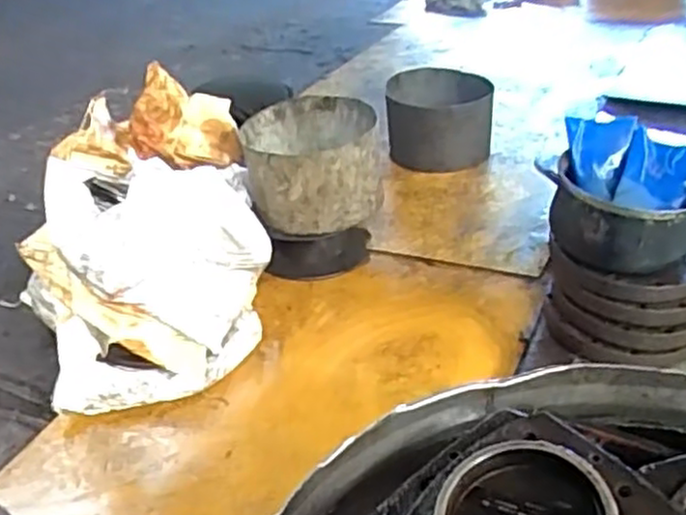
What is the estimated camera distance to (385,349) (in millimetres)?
1345

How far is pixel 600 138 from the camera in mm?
1195

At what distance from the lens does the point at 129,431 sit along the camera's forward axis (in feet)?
4.064

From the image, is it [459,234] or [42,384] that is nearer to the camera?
[42,384]

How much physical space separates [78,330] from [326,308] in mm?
470

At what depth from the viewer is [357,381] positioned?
1293 mm

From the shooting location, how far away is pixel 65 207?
1396 mm

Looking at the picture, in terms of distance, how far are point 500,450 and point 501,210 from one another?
1190mm

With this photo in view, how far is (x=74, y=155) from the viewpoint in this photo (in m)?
1.489

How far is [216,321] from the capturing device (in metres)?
1.354

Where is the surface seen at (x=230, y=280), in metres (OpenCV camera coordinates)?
(-0.214, 0.044, 1.407)

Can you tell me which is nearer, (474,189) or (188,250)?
(188,250)

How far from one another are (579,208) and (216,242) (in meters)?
0.664

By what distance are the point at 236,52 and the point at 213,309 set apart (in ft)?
5.660

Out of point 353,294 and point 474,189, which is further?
point 474,189

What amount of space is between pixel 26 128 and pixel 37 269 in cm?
128.3

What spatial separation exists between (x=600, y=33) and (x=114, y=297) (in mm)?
2132

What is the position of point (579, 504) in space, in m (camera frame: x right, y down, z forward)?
(0.189, 0.198, 0.594)

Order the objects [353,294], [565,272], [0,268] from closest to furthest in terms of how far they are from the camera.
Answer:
[565,272] → [353,294] → [0,268]

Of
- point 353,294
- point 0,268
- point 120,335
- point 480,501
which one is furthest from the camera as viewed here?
point 0,268

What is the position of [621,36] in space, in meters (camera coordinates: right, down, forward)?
(0.975, -0.774, 2.643)

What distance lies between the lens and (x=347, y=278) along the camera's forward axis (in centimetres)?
156.3

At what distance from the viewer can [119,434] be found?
123.4 cm
